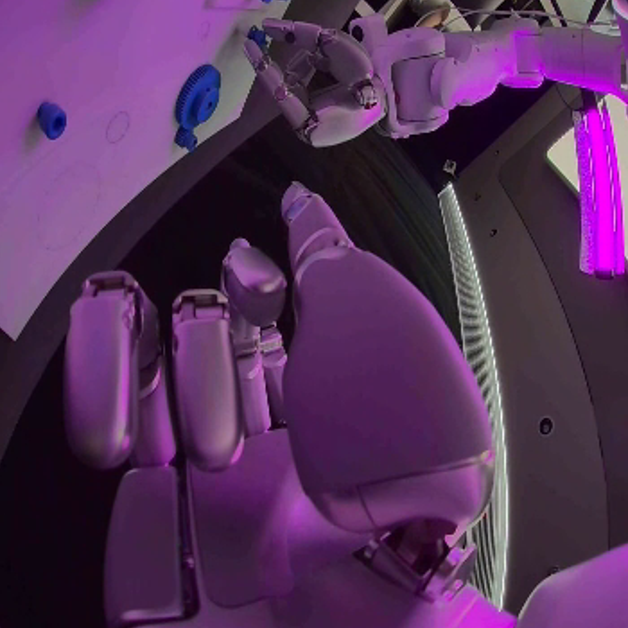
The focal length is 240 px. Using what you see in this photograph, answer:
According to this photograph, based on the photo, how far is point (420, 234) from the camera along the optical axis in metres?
1.758

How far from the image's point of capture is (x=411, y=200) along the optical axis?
187.1cm

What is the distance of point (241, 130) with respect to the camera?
434 millimetres

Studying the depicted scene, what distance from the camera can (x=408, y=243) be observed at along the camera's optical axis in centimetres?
151.7

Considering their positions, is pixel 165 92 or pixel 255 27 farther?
pixel 255 27

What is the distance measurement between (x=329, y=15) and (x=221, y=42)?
0.358 m

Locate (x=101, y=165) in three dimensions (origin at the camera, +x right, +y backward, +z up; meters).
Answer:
(-0.172, -0.132, 0.091)

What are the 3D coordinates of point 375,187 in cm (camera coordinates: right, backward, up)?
(39.7, -141.2, 63.7)

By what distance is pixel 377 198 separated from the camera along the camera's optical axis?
138.6cm

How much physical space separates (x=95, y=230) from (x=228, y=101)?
0.230 metres

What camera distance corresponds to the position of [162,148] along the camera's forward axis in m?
0.204

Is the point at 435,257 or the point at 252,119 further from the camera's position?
the point at 435,257

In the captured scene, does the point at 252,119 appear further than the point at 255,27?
Yes

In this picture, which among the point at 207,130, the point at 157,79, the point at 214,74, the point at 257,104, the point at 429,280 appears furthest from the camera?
the point at 429,280

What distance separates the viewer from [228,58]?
20.0cm

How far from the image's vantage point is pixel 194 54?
150 mm

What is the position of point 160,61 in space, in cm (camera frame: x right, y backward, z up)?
(-12.1, -12.2, 15.5)

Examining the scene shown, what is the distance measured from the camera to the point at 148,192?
0.244m

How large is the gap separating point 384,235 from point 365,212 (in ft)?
0.563

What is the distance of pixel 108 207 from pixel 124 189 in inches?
0.88

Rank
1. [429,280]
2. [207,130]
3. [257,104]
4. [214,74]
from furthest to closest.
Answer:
[429,280] > [257,104] > [207,130] > [214,74]

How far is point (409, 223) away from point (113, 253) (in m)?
1.769

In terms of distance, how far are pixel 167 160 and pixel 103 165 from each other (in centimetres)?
10.8
